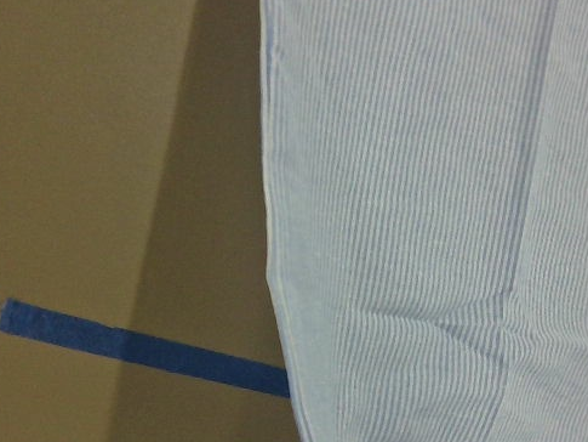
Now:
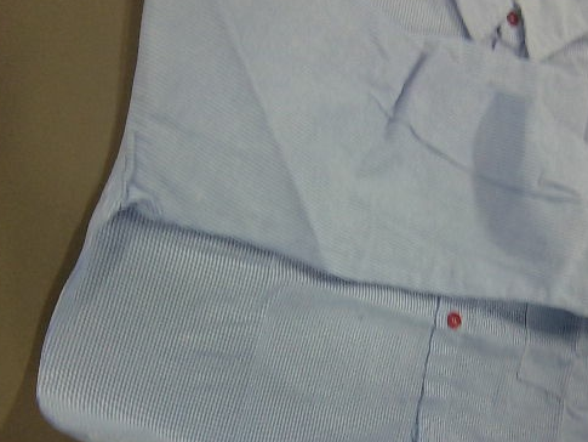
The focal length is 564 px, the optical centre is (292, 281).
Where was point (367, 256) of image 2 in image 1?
out of view
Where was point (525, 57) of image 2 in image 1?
out of view
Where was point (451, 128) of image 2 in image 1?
out of view
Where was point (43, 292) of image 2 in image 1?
out of view
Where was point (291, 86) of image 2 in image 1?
out of view
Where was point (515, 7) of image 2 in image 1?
out of view
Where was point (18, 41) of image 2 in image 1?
out of view
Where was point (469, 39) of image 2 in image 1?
out of view
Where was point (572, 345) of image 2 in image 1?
out of view
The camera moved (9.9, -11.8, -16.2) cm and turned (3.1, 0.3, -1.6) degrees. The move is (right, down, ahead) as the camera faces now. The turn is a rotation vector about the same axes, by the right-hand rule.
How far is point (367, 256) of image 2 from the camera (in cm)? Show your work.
Same point in image 1: out of view, so can't triangulate
Depth by eye ≈ 40.2 cm
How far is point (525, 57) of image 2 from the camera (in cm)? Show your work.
Same point in image 1: out of view, so can't triangulate
Depth by eye ≈ 45.4 cm
